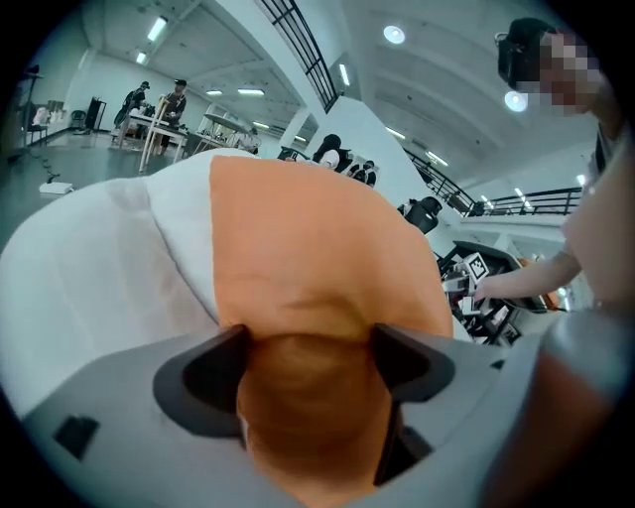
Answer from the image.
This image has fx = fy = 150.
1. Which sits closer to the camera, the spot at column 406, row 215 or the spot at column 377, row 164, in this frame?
The spot at column 406, row 215
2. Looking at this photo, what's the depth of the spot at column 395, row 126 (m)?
Approximately 5.77 metres
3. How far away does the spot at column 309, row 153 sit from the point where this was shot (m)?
Approximately 4.01 metres
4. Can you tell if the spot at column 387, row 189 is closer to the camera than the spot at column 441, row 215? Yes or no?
Yes
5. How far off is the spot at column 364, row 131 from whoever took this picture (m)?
Approximately 3.38 metres
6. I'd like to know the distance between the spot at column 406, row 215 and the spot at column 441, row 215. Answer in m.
Approximately 4.54 metres
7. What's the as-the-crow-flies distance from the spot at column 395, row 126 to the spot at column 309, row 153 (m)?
Approximately 5.81 metres
